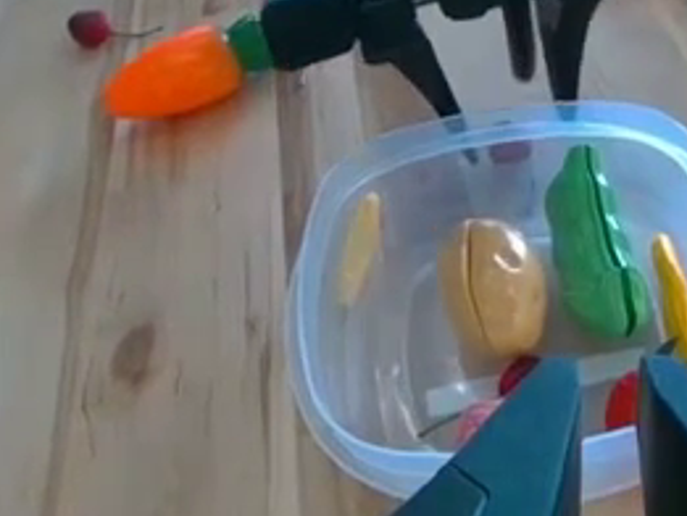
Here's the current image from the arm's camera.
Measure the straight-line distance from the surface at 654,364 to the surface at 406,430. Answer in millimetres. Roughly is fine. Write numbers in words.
Two hundred forty-one millimetres

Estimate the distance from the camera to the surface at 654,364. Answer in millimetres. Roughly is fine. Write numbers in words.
Ninety-six millimetres

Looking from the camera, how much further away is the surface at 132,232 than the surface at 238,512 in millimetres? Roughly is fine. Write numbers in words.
One hundred twenty-two millimetres

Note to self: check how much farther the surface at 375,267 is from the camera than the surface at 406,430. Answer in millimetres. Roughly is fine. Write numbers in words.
Fifty-three millimetres

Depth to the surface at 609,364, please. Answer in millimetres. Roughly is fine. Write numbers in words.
Three hundred twenty-two millimetres

